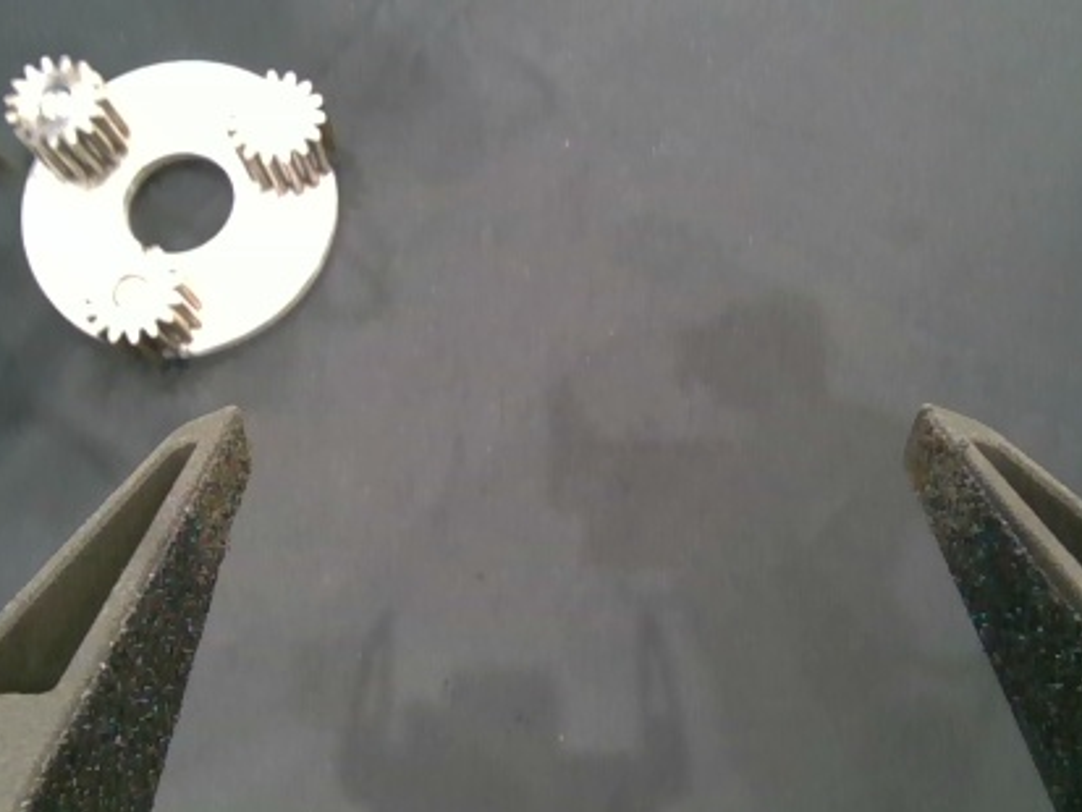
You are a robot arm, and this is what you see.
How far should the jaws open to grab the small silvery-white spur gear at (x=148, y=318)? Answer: 4.0 cm.
